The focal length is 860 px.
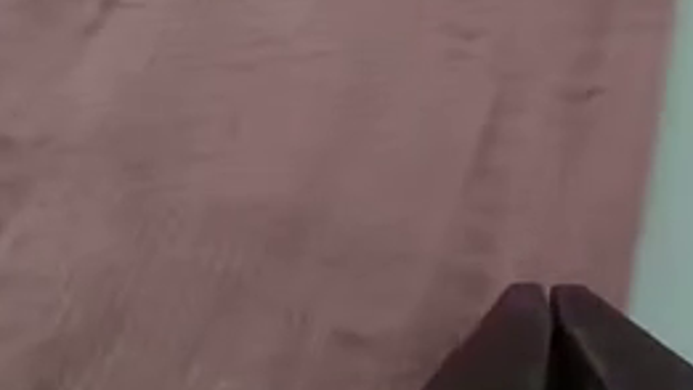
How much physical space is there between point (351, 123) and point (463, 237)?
23 mm

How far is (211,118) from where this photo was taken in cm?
12.6

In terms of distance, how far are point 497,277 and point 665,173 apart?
34 mm

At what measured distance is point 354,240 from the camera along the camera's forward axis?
0.118 m

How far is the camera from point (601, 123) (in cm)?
12.7

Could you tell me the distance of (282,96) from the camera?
0.128 meters

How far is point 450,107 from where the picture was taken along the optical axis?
127 mm

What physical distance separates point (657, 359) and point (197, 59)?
0.081m

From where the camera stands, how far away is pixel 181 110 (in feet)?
0.417

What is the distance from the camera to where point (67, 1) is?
0.443 feet

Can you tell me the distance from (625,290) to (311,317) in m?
0.044

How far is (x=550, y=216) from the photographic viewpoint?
12.1 cm

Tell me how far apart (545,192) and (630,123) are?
19 millimetres

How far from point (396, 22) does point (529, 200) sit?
0.115 ft

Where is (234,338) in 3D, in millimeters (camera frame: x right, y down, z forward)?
(-14, 18, 113)

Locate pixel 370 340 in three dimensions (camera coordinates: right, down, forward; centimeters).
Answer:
(0.4, 1.9, 11.2)

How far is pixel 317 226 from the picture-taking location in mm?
119

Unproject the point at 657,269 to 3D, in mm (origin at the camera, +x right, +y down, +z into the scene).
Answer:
(45, 11, 120)
